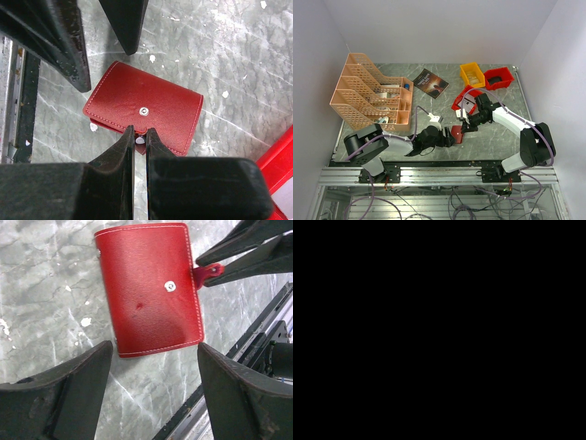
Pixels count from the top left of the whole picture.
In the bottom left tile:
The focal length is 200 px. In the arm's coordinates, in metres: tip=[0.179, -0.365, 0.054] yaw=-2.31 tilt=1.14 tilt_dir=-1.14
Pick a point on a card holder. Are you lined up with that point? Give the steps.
Card holder: pixel (146, 289)
Going straight down, the gripper lands at: (148, 347)
Offset right in the image ≈ -0.006 m
Offset up in the image ≈ 0.046 m
Image right, in the arm's axes = (cos(yaw), sin(yaw)) = (cos(-2.31), sin(-2.31)) = (-0.674, -0.739)
Image up, in the arm's axes = (-sin(yaw), cos(yaw)) = (0.739, -0.674)
Move = offset right · image right + offset up · image up = -0.006 · (-0.674, -0.739) + 0.046 · (0.739, -0.674) = (0.038, -0.027) m
Goal = tip + move = (0.179, -0.365) + (0.038, -0.027) = (0.217, -0.392) m
Length of the move = √(0.038² + (-0.027)²) = 0.047 m
Lined up (within 0.02 m)? 0.047 ≥ 0.02, so no
